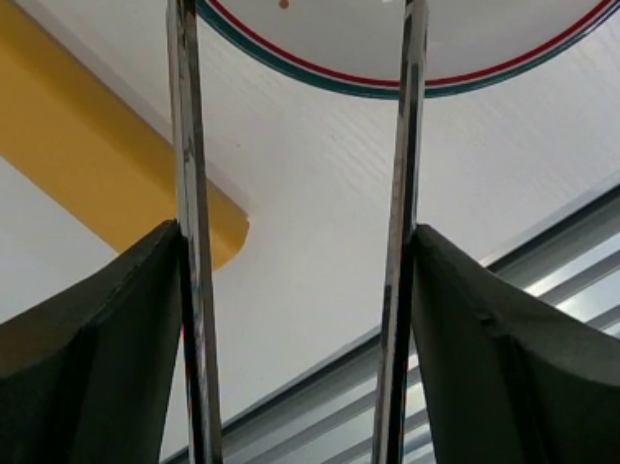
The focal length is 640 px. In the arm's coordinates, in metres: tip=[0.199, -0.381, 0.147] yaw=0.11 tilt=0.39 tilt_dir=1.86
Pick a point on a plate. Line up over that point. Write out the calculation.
Plate: at (312, 5)
Where the gripper would land: (325, 68)
Error right in the picture: about -0.007 m
Error up in the picture: about 0.022 m
Picture right, in the arm's axes = (cos(yaw), sin(yaw)) = (cos(0.11), sin(0.11)) = (0.994, 0.110)
Picture up, in the arm's axes = (-sin(yaw), cos(yaw)) = (-0.110, 0.994)
Move = error right * picture right + error up * picture up = -0.007 * (0.994, 0.110) + 0.022 * (-0.110, 0.994) = (-0.009, 0.021) m
Goal = tip + move = (0.199, -0.381) + (-0.009, 0.021) = (0.190, -0.360) m
Length of the move = sqrt((-0.009)^2 + 0.021^2) = 0.023 m
Lined up before the move (within 0.02 m)? 0.023 >= 0.02, so no
